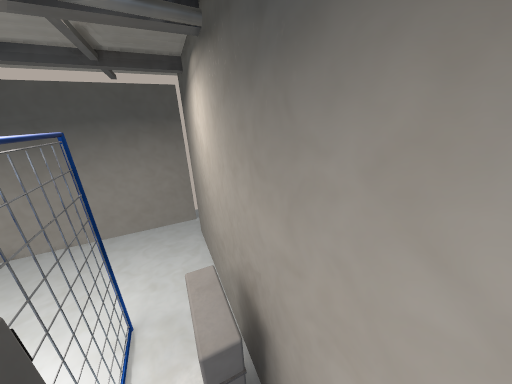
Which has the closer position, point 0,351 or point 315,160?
point 315,160

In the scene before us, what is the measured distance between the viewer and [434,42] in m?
0.45

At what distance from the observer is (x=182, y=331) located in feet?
10.72

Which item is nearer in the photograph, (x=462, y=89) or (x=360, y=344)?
(x=462, y=89)

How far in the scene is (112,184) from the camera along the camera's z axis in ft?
18.70

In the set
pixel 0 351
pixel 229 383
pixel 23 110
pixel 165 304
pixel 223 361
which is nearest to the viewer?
pixel 0 351

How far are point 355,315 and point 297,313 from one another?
567 mm

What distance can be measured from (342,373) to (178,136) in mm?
6364

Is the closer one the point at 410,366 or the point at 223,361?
the point at 410,366

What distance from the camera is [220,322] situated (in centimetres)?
171.6

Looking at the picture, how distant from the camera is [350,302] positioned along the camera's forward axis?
2.746 ft

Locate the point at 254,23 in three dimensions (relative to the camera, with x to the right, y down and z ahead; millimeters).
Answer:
(-9, -976, 1141)

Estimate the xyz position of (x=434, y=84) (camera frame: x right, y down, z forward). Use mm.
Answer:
(419, -252, 462)

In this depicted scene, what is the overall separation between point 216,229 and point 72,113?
4.84 metres

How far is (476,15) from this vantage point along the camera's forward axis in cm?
38.6

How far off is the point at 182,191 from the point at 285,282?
19.344 feet

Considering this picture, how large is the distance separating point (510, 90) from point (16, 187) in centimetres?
782.3

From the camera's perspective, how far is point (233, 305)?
3397mm

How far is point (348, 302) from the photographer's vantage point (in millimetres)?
848

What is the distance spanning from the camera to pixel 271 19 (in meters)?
0.99

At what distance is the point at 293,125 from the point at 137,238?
6.56m

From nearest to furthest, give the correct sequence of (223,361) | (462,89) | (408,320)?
(462,89), (408,320), (223,361)

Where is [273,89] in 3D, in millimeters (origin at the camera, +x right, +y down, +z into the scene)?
(96, -564, 1083)
